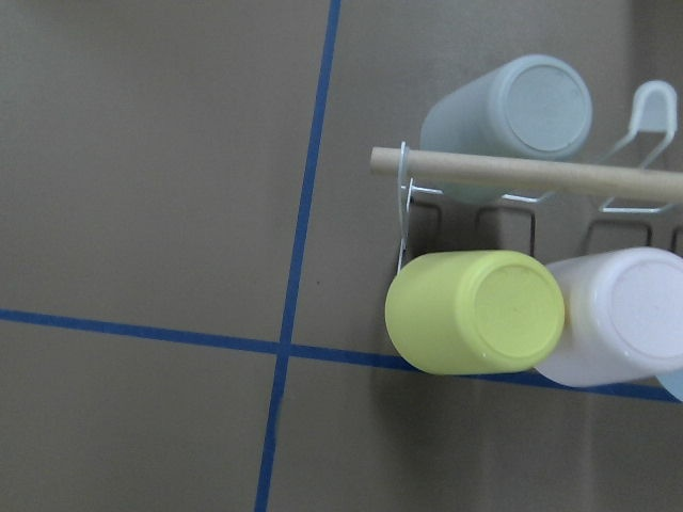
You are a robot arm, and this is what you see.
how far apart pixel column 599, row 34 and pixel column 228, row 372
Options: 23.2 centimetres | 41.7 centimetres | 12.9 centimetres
41.7 centimetres
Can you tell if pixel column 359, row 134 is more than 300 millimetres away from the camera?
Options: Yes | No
Yes
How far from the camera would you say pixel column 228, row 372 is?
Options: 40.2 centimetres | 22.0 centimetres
40.2 centimetres
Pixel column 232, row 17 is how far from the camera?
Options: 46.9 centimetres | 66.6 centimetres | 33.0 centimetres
46.9 centimetres
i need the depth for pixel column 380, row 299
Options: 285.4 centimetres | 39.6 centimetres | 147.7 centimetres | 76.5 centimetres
39.6 centimetres
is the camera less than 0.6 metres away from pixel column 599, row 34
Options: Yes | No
Yes
